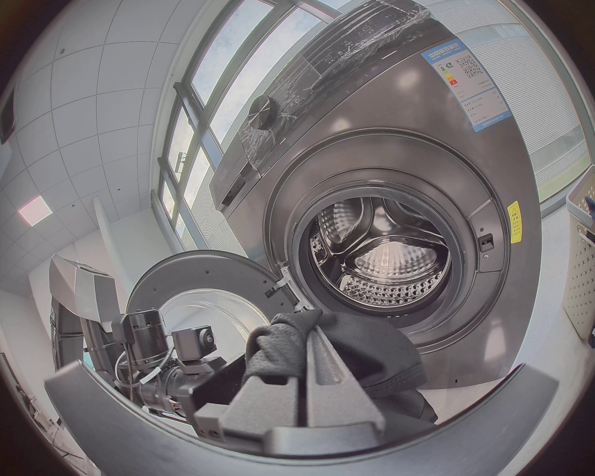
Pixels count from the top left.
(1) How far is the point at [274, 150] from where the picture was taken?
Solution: 24.6 centimetres
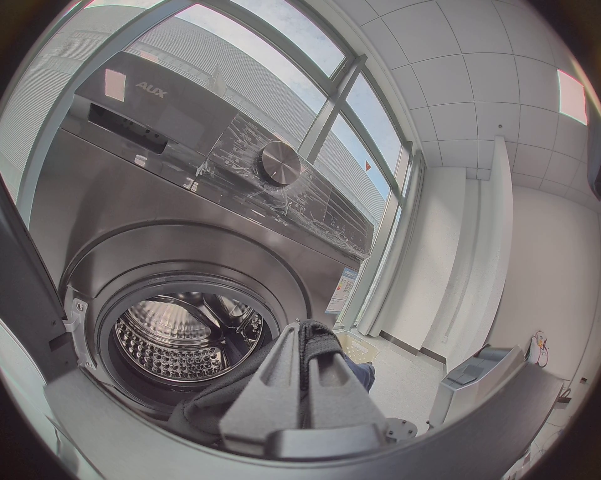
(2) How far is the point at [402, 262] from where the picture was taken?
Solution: 201.1 centimetres
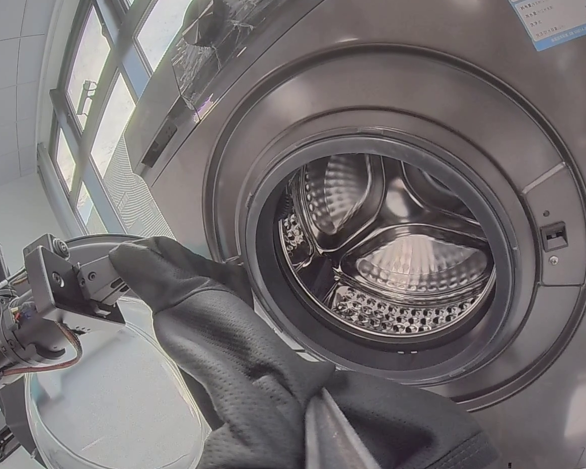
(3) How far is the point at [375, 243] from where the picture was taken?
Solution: 56.5 centimetres
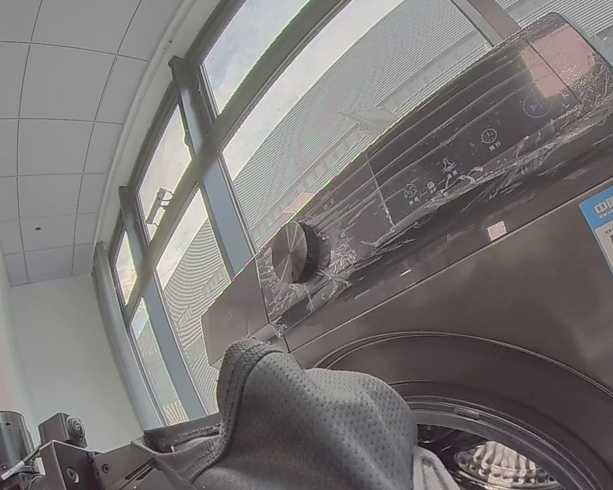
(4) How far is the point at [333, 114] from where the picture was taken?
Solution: 129.9 centimetres
